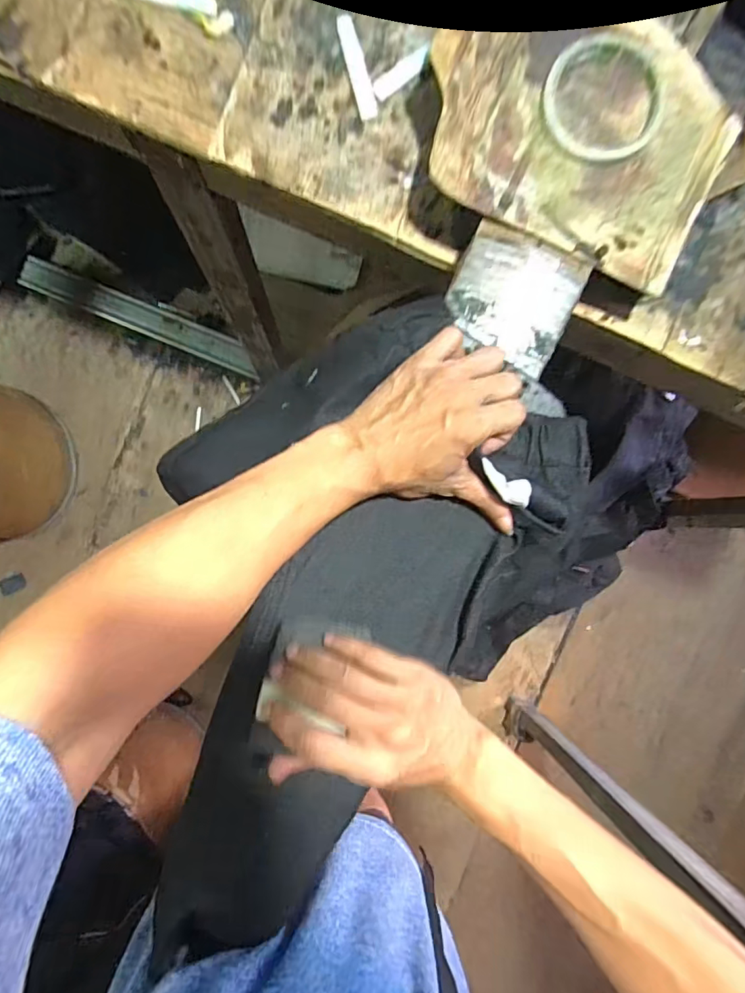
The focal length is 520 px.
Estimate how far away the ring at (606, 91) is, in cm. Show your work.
Edge pixels: (601, 32), (601, 164)
Physical span ≈ 9.9 cm
Span in the image = 164 - 32 = 132 px
Distance from the camera = focal length * physical span / span in the image = 520 * 9.9 / 132 = 39.0 cm
